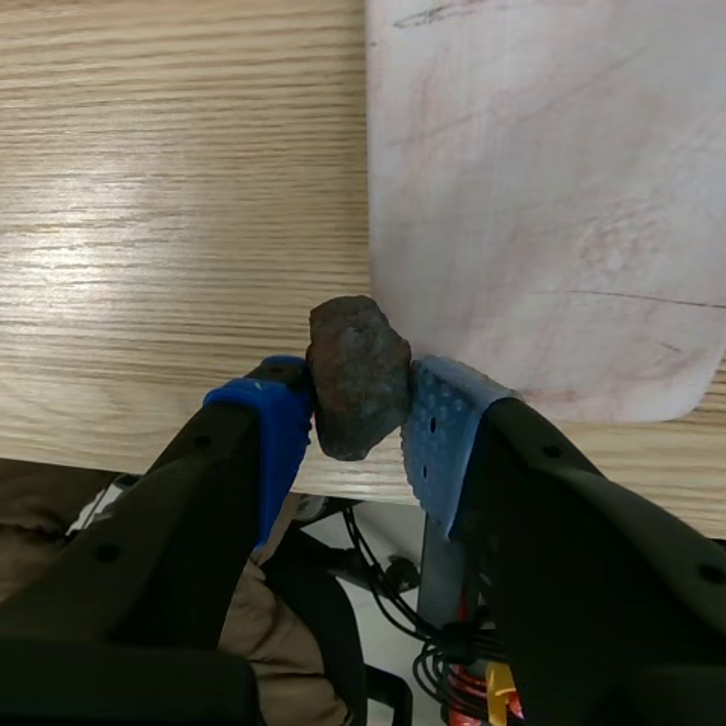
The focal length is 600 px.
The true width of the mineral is 2.2cm.
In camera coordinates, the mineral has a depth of 12.6cm.
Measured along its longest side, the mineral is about 3.4cm.
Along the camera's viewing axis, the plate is 9.4cm out.
